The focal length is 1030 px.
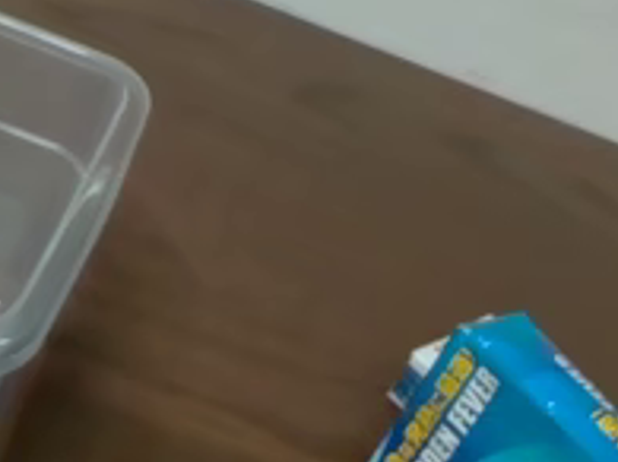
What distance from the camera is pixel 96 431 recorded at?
327 millimetres

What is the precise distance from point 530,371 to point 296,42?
398 millimetres

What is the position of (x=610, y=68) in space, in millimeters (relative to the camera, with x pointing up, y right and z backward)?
(94, 173, -591)

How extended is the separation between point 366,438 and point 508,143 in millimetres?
274

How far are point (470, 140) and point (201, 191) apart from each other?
7.58 inches

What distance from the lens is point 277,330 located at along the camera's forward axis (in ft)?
1.291

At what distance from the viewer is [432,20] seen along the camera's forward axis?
0.586 meters

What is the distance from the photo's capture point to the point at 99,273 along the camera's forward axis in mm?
385

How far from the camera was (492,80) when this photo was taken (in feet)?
1.980

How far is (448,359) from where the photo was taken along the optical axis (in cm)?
25.7

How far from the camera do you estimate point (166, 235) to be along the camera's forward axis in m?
0.417

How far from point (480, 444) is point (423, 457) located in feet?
0.064

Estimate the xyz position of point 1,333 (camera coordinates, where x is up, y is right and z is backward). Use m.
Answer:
(-0.022, -0.065, -0.218)

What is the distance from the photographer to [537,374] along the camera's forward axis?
0.245 metres

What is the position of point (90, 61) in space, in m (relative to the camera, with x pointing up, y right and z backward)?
(0.048, -0.062, -0.288)

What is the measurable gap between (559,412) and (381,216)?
9.84 inches

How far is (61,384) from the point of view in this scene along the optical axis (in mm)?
337

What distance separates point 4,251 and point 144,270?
6.8 cm
